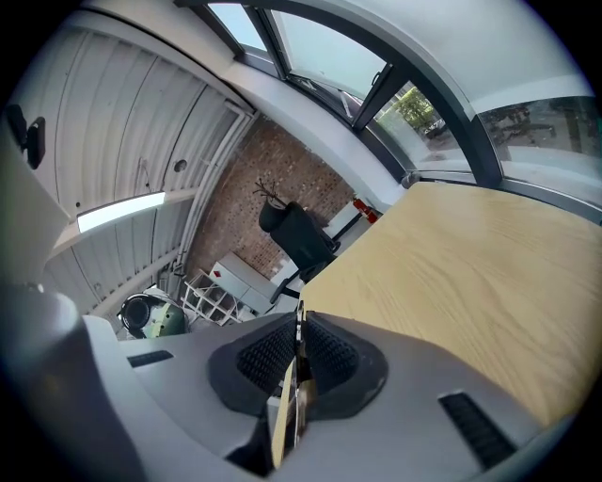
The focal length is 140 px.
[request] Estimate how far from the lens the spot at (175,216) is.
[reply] 2.44 m.
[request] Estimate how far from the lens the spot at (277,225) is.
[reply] 1.04 m.
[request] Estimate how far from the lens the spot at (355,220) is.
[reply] 2.54 m.
